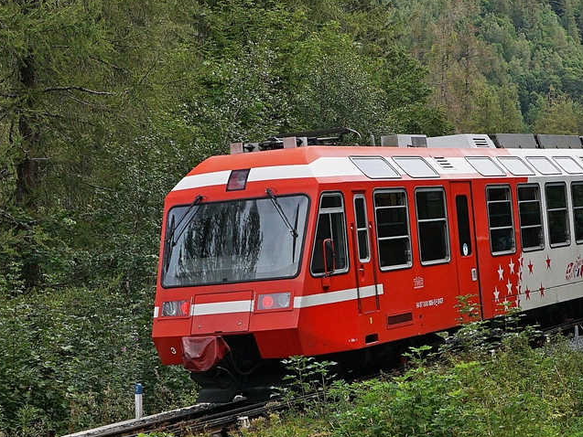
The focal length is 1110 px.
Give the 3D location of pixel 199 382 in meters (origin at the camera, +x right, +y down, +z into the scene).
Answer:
(-1.17, 2.08, 13.94)

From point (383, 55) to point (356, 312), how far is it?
124 feet

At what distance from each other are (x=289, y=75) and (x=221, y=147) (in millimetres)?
9138

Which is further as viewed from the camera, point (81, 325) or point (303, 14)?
point (303, 14)

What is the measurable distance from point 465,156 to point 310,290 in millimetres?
5259

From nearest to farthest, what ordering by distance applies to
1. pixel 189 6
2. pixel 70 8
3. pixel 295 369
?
1. pixel 295 369
2. pixel 70 8
3. pixel 189 6

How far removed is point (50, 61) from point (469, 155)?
26.9 feet

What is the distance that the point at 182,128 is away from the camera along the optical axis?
22581 mm

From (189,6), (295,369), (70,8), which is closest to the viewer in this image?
(295,369)

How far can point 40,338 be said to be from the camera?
55.7ft

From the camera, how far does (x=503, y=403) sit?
37.7 ft

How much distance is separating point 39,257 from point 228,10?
49.0ft

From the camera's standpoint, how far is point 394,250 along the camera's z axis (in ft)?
47.8

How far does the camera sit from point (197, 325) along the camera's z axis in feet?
43.5

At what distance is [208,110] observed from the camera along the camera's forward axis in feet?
76.7

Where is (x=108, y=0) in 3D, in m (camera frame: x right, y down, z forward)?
(-3.88, -4.63, 23.53)

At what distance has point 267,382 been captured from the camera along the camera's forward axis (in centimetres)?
1361

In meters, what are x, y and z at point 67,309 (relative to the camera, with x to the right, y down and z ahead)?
(-3.87, 1.57, 19.05)

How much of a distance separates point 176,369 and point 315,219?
19.4 ft

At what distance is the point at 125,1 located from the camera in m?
24.3

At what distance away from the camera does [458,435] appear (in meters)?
10.6

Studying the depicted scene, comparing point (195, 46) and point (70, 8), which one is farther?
point (195, 46)

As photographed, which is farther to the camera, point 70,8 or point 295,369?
point 70,8
